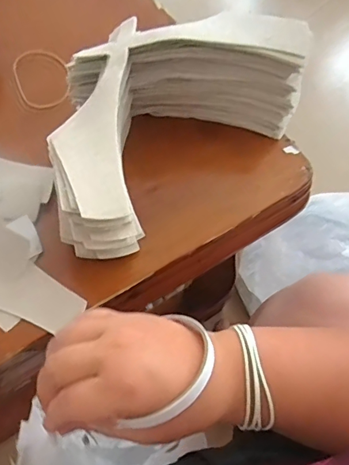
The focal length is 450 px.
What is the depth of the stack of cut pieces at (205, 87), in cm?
44.1
